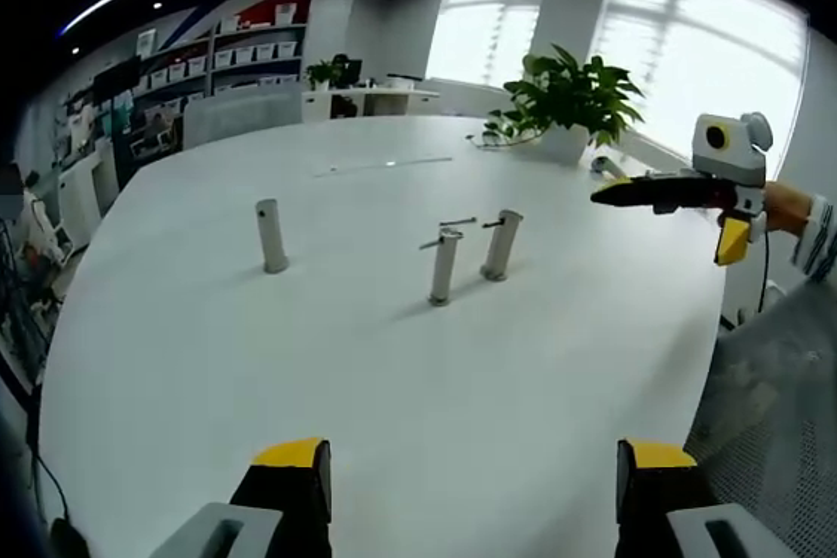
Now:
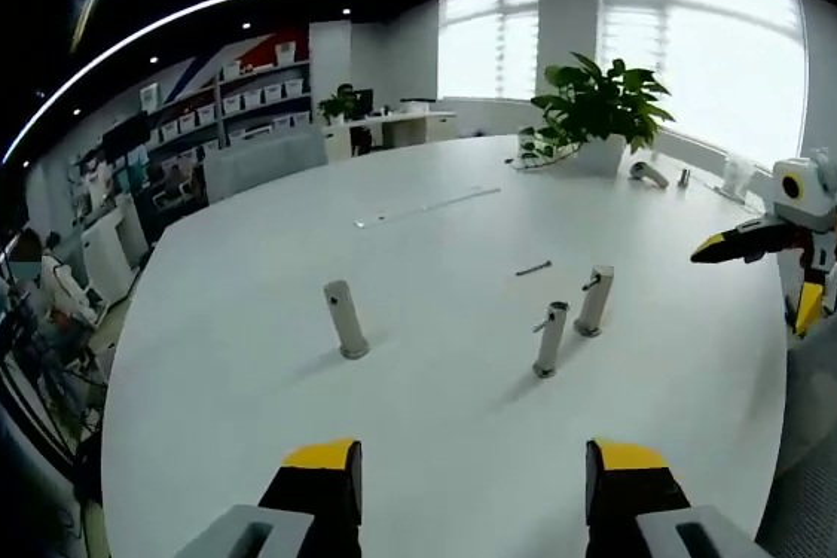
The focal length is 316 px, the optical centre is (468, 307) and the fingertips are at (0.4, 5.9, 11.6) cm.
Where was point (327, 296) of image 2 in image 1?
[257, 211]
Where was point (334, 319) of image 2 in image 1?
[261, 233]
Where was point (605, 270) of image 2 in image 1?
[512, 215]
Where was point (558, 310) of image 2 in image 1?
[449, 236]
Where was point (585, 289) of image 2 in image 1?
[485, 228]
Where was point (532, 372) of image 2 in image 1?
[427, 301]
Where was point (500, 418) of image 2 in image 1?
[384, 333]
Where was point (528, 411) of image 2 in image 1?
[412, 331]
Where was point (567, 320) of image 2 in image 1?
[459, 251]
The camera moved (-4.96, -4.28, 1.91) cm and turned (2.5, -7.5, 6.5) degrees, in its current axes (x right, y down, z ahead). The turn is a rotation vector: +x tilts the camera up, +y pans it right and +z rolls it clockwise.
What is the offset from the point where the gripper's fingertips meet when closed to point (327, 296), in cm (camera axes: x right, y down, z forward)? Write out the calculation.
Same point in image 1: (257, 211)
Lens distortion: too large to triangulate
Depth ≈ 21.1 cm
Right of the camera ≈ -10.1 cm
Down from the camera ≈ -0.8 cm
Offset = (right, down, depth) - fingertips = (-10.1, -0.8, 21.1) - (0.4, 5.9, 11.6) = (-10.5, -6.7, 9.5) cm
If I closed now, would that point be between the fingertips? no
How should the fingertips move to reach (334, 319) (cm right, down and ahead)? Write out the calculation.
Same point in image 1: (261, 233)
Lens distortion: too large to triangulate
Depth ≈ 22.4 cm
Right of the camera ≈ -10.1 cm
Down from the camera ≈ 0.9 cm
Offset = (right, down, depth) - fingertips = (-10.1, 0.9, 22.4) - (0.4, 5.9, 11.6) = (-10.5, -5.0, 10.8) cm
If I closed now, would that point be between the fingertips? no
